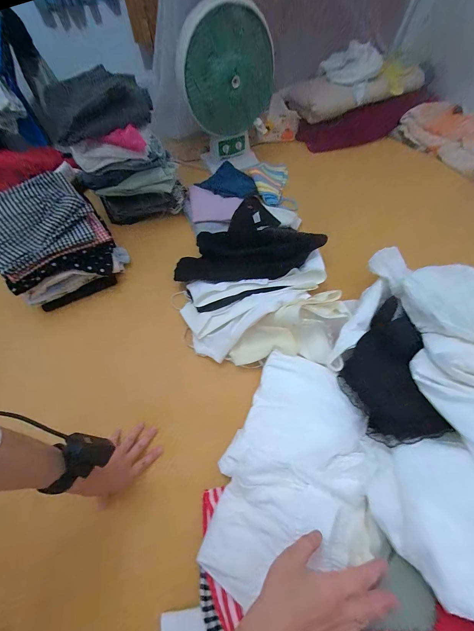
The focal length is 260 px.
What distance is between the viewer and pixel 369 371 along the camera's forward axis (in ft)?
1.538

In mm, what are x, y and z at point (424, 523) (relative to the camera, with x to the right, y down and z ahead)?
(233, 260, 319)

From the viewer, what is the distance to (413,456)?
366 mm

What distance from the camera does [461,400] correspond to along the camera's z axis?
1.191 feet

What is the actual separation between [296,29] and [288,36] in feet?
0.096

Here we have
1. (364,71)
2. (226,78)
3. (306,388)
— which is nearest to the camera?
(306,388)

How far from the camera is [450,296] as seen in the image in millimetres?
477

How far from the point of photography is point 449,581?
0.935 ft

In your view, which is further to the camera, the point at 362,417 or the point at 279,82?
the point at 279,82

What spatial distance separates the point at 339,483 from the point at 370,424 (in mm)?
109

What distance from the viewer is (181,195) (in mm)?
787

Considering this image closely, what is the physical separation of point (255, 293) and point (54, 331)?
105.8 cm

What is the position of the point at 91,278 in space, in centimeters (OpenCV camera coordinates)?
(-36.3, -9.1, 63.1)

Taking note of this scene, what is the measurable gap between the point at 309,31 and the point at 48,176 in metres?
0.974

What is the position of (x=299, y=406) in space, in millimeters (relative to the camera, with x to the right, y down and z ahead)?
(121, 178, 493)

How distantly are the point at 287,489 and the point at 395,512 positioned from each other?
14.4cm

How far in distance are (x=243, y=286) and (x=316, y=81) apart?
3.106ft

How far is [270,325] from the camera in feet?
1.821

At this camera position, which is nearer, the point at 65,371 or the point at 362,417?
the point at 362,417

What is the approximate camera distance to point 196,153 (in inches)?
40.88

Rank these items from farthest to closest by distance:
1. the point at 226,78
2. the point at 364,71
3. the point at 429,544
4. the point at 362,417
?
1. the point at 364,71
2. the point at 226,78
3. the point at 362,417
4. the point at 429,544

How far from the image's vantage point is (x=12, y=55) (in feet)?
3.405
